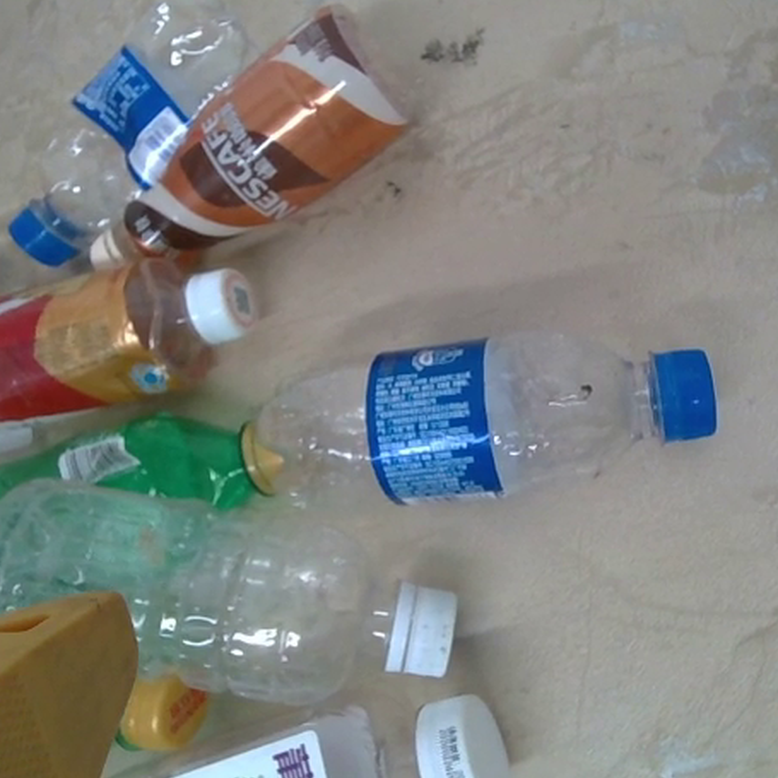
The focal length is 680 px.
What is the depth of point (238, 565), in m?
0.23
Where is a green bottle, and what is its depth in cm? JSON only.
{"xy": [165, 455], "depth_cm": 27.7}
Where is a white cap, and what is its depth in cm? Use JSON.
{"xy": [460, 748], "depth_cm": 21.0}
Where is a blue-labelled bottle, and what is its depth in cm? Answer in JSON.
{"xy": [491, 418], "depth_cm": 21.5}
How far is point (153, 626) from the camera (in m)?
0.21
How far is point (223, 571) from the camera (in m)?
0.22
